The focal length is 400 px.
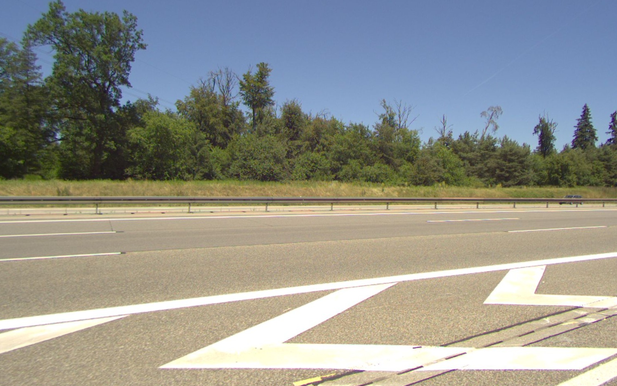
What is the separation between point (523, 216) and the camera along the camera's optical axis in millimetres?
17656

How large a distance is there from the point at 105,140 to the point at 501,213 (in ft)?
178

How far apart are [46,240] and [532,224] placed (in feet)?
49.1

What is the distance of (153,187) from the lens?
142 feet

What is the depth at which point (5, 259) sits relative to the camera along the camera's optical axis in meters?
7.18

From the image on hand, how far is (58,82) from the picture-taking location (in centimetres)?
5905

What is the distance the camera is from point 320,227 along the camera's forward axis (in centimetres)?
1252

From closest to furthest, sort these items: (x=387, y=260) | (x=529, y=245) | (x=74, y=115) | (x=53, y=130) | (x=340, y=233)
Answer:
(x=387, y=260) < (x=529, y=245) < (x=340, y=233) < (x=53, y=130) < (x=74, y=115)

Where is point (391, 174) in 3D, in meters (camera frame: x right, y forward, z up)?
(15.44, 75.59, 3.30)

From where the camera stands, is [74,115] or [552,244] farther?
[74,115]

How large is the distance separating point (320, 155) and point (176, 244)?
68093mm

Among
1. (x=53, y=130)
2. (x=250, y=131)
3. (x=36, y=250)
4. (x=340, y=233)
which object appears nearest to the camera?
(x=36, y=250)

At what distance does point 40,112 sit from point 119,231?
56.0 meters

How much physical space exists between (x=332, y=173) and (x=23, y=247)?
216 feet

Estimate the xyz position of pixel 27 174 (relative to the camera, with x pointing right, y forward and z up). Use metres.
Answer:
(-34.44, 48.55, 2.14)

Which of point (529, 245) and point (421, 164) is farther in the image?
point (421, 164)

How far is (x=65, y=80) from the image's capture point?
193ft

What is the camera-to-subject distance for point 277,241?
9698mm

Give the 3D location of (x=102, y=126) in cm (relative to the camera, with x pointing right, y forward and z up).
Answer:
(-2991, 5752, 928)

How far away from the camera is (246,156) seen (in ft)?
205

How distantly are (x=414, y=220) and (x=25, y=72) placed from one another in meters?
56.5

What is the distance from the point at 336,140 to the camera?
78519mm

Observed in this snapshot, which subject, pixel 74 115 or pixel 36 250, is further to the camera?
pixel 74 115
